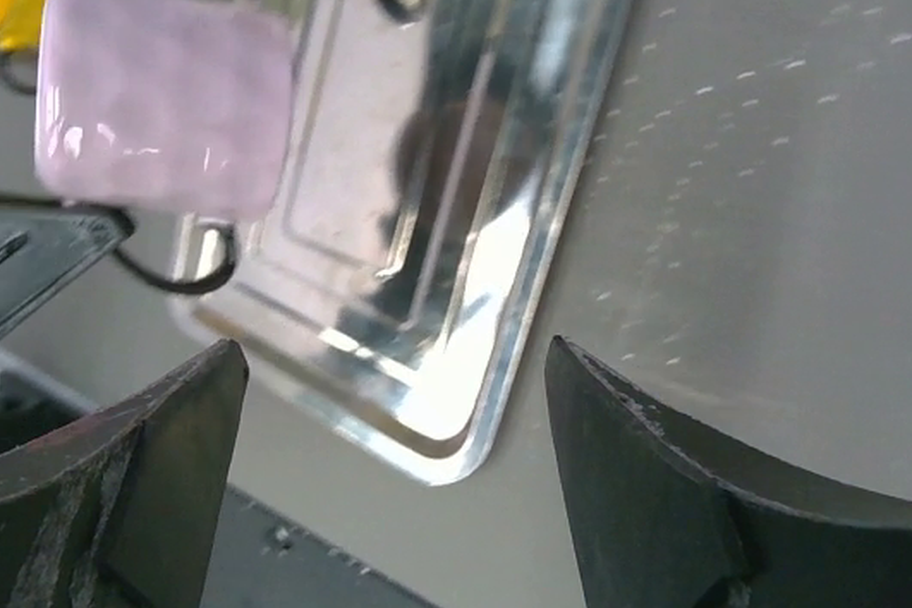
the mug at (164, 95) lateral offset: 8.4 cm left
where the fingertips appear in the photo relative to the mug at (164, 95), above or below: below
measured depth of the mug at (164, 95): 23.9 cm
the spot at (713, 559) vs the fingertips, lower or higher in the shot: lower
